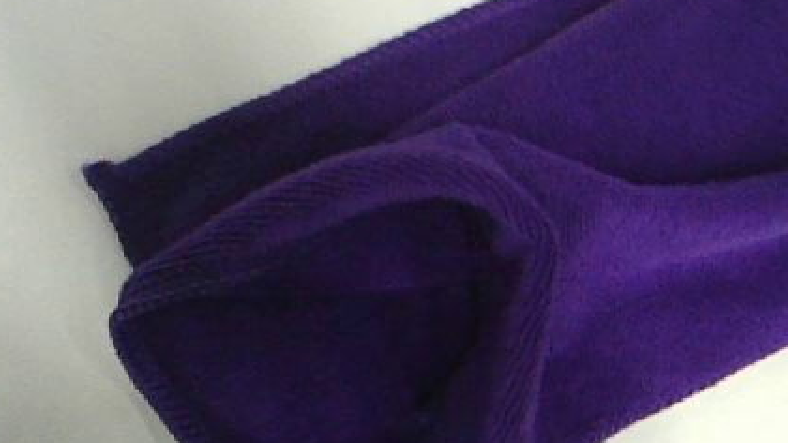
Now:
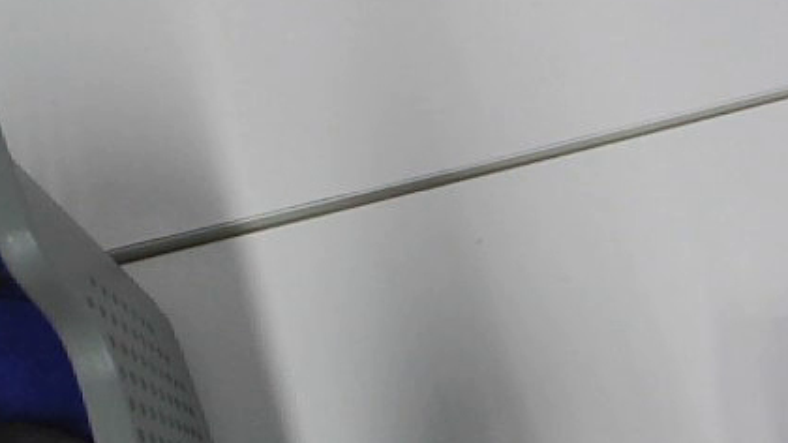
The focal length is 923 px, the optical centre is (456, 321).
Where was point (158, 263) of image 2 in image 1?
out of view
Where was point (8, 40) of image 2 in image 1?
out of view
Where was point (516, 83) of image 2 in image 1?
out of view
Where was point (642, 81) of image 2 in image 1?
out of view
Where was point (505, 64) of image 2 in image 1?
out of view
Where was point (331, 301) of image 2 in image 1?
out of view
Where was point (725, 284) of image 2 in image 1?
out of view
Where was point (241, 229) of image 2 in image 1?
out of view
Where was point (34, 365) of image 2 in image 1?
out of view
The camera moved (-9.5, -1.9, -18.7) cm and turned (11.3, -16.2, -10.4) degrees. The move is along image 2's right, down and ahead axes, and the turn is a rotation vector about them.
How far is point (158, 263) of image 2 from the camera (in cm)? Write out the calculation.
Match in image 1: out of view, so can't triangulate
Depth by eye ~ 41.3 cm
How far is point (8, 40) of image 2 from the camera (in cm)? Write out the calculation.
Match in image 1: out of view, so can't triangulate
Depth by eye ~ 43.8 cm
